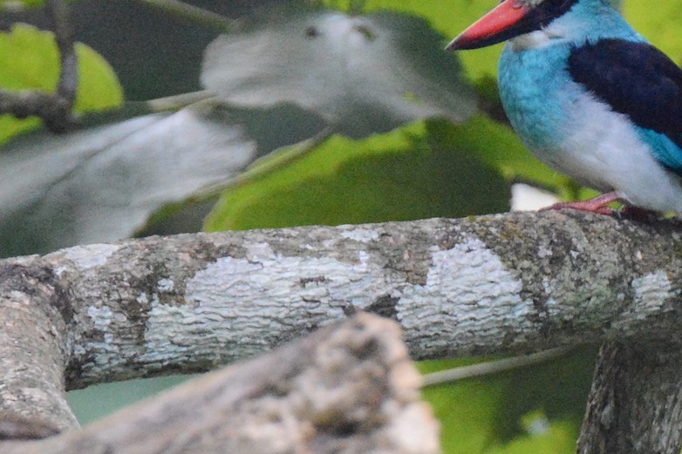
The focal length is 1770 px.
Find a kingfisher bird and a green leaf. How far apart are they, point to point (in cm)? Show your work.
Kingfisher bird: at (610, 106), depth ≈ 76.8 cm
Green leaf: at (365, 185), depth ≈ 81.5 cm
Offset in the image plane ≈ 11.6 cm
Depth offset = 81.5 - 76.8 = 4.7 cm
Straight-line distance = sqrt(offset in the image plane^2 + depth offset^2) = sqrt(11.6^2 + 4.7^2) = 12.5 cm
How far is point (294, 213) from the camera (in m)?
0.81
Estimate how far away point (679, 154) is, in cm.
76.0
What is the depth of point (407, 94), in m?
0.75
